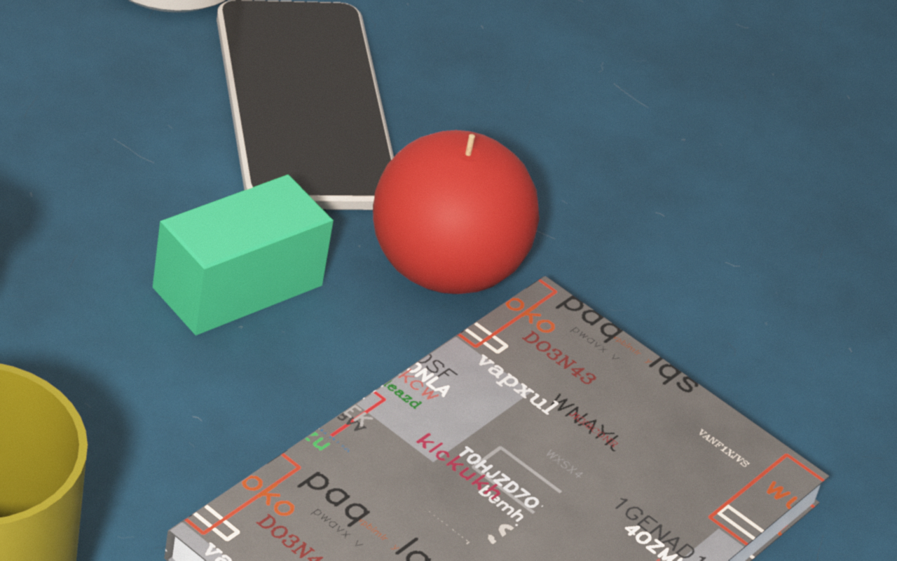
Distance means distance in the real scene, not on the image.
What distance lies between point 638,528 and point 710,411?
0.080 m

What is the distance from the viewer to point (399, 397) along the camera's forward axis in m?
1.136

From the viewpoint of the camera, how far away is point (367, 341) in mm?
1184

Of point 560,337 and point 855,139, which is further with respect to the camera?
point 855,139

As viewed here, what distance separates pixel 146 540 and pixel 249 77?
29.3 cm

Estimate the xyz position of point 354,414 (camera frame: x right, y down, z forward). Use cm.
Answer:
(-3.9, 5.6, 112.5)

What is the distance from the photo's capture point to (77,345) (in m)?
1.154

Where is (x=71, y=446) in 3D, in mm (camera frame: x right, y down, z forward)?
(-139, 61, 1001)

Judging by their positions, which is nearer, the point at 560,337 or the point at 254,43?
the point at 560,337

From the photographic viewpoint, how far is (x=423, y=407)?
1.134m

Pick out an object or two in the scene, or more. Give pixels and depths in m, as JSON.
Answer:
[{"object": "phone", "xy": [305, 98], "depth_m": 1.287}]

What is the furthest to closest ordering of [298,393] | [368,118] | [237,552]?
1. [368,118]
2. [298,393]
3. [237,552]

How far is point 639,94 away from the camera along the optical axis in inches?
52.91

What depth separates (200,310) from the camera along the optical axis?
115.9 centimetres

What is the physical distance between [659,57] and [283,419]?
334 millimetres

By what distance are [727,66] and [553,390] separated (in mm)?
284

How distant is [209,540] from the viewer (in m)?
1.062

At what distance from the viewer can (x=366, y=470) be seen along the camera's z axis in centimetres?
110.2
